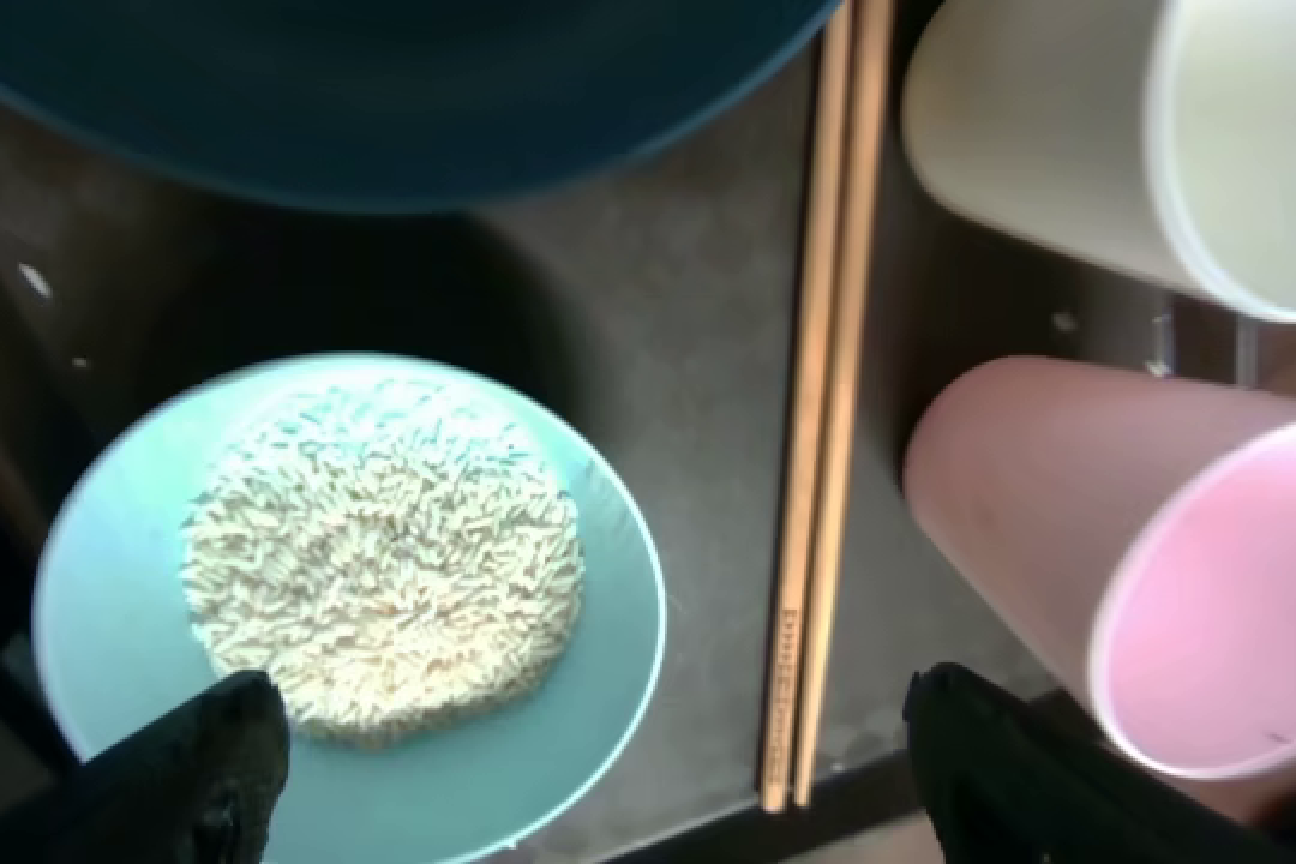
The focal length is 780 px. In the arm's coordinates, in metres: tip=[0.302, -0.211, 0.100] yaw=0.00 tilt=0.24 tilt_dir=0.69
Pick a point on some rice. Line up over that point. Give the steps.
Rice: at (380, 572)
Where the gripper would land: (510, 446)
Error right in the image ≈ -0.033 m
Error up in the image ≈ -0.030 m
Image right, in the arm's axes = (cos(yaw), sin(yaw)) = (cos(0.00), sin(0.00)) = (1.000, 0.000)
Image up, in the arm's axes = (-sin(yaw), cos(yaw)) = (0.000, 1.000)
Move = error right × image right + error up × image up = -0.033 × (1.000, 0.000) + (-0.030) × (0.000, 1.000) = (-0.033, -0.030) m
Target = tip + move = (0.302, -0.211) + (-0.033, -0.030) = (0.269, -0.241) m
Length of the move = √((-0.033)² + (-0.030)²) = 0.045 m
Already lined up (within 0.02 m)? 0.045 ≥ 0.02, so no
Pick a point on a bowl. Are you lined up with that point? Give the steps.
Bowl: at (438, 800)
Where the gripper would land: (510, 446)
Error right in the image ≈ -0.022 m
Error up in the image ≈ -0.080 m
Image right, in the arm's axes = (cos(yaw), sin(yaw)) = (cos(0.00), sin(0.00)) = (1.000, 0.000)
Image up, in the arm's axes = (-sin(yaw), cos(yaw)) = (0.000, 1.000)
Move = error right × image right + error up × image up = -0.022 × (1.000, 0.000) + (-0.080) × (0.000, 1.000) = (-0.022, -0.080) m
Target = tip + move = (0.302, -0.211) + (-0.022, -0.080) = (0.280, -0.291) m
Length of the move = √((-0.022)² + (-0.080)²) = 0.083 m
Lined up (within 0.02 m)? 0.083 ≥ 0.02, so no
